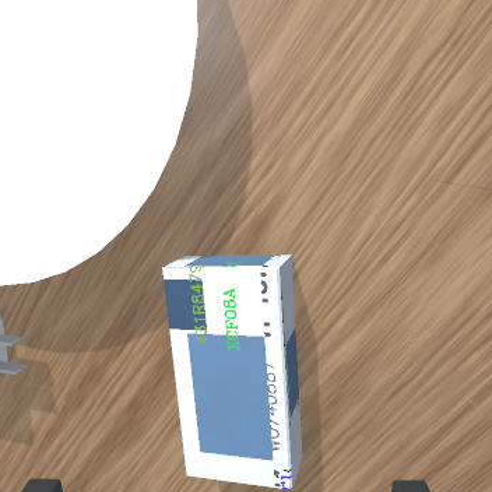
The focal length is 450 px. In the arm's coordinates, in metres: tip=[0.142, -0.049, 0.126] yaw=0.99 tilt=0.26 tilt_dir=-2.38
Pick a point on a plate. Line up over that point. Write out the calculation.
Plate: pixel (0, 85)
Where the gripper would land: (268, 402)
Offset right in the picture ~ -0.107 m
Offset up in the picture ~ 0.107 m
Picture right, in the arm's axes = (cos(yaw), sin(yaw)) = (cos(0.99), sin(0.99)) = (0.549, 0.836)
Picture up, in the arm's axes = (-sin(yaw), cos(yaw)) = (-0.836, 0.549)
Move = offset right * picture right + offset up * picture up = -0.107 * (0.549, 0.836) + 0.107 * (-0.836, 0.549) = (-0.148, -0.031) m
New position = tip + move = (0.142, -0.049) + (-0.148, -0.031) = (-0.006, -0.080) m
Length of the move = sqrt((-0.148)**2 + (-0.031)**2) = 0.151 m
Already lined up (within 0.02 m)? 0.151 >= 0.02, so no
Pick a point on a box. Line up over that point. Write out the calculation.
Box: pixel (236, 366)
Where the gripper would land: (268, 402)
Offset right in the picture ~ -0.011 m
Offset up in the picture ~ 0.012 m
Picture right, in the arm's axes = (cos(yaw), sin(yaw)) = (cos(0.99), sin(0.99)) = (0.549, 0.836)
Picture up, in the arm's axes = (-sin(yaw), cos(yaw)) = (-0.836, 0.549)
Move = offset right * picture right + offset up * picture up = -0.011 * (0.549, 0.836) + 0.012 * (-0.836, 0.549) = (-0.016, -0.003) m
New position = tip + move = (0.142, -0.049) + (-0.016, -0.003) = (0.126, -0.052) m
Length of the move = sqrt((-0.016)**2 + (-0.003)**2) = 0.016 m
Already lined up (within 0.02 m)? 0.016 < 0.02, so yes
